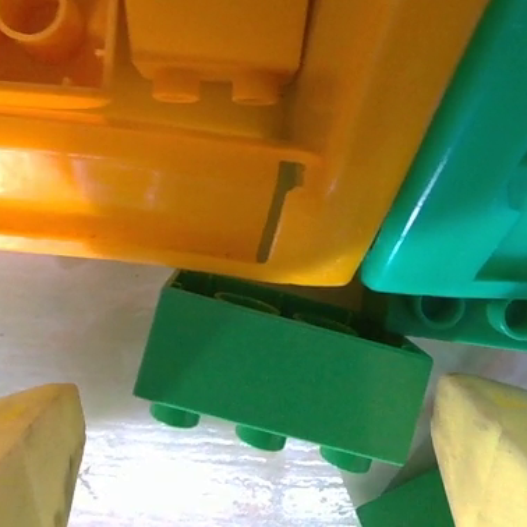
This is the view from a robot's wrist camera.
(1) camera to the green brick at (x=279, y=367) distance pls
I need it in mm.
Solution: 91 mm.
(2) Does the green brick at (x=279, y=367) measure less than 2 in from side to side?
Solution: Yes.
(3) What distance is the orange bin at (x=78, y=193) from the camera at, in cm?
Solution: 7.9 cm.
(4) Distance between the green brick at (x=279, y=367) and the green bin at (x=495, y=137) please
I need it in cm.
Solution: 5.1 cm.
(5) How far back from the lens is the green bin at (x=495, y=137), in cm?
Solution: 6.2 cm.
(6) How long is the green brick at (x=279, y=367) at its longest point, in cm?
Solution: 4.7 cm.
